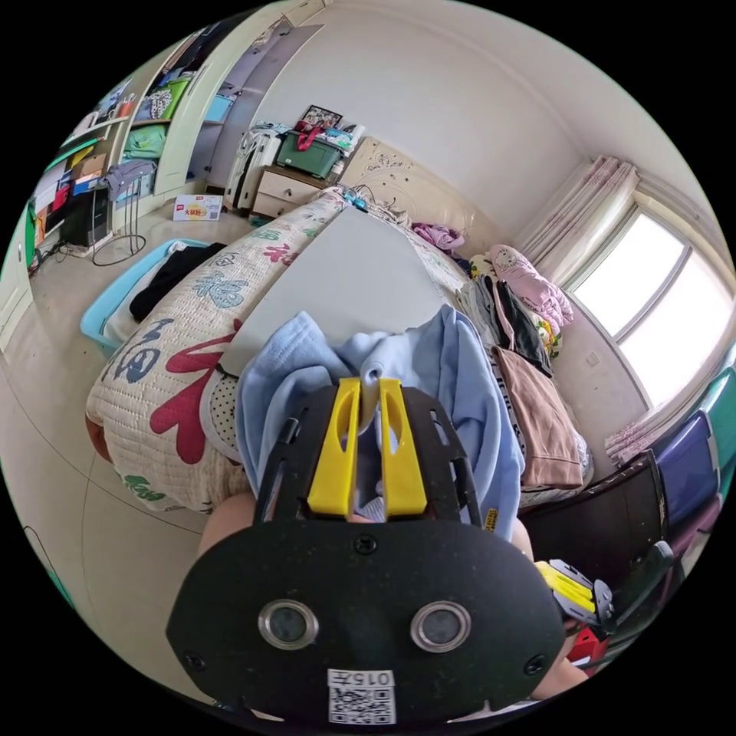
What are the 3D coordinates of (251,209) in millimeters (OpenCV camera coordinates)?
(-984, -1361, 1292)

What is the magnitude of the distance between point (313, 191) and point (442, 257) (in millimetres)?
1141

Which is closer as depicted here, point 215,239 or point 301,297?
point 301,297

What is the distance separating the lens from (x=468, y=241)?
1.950 m

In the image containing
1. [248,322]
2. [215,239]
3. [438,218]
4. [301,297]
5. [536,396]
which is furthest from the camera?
[438,218]

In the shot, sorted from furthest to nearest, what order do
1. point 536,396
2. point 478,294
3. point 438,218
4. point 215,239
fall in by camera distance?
point 438,218 > point 215,239 > point 478,294 > point 536,396

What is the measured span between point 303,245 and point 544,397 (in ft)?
2.662

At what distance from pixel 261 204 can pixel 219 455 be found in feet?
6.443

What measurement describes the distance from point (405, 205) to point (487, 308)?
5.578 ft

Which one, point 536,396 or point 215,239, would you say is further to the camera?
point 215,239

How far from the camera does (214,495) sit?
16.2 cm

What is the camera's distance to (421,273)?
79.8 cm

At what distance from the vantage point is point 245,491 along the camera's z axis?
17.1 cm

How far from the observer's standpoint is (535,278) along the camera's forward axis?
1.127 meters

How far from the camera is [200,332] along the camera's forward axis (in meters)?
0.197

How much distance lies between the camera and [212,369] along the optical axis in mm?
184

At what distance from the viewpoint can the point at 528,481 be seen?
1.189 ft

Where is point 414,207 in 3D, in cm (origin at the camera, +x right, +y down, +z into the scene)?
(42.8, -165.4, 172.1)

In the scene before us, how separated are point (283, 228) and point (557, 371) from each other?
202.2 cm

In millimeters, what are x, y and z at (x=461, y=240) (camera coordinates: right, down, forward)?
(888, -1314, 1753)

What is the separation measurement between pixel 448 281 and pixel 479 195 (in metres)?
1.678

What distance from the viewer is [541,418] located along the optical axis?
0.458 meters

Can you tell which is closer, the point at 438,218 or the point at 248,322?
the point at 248,322
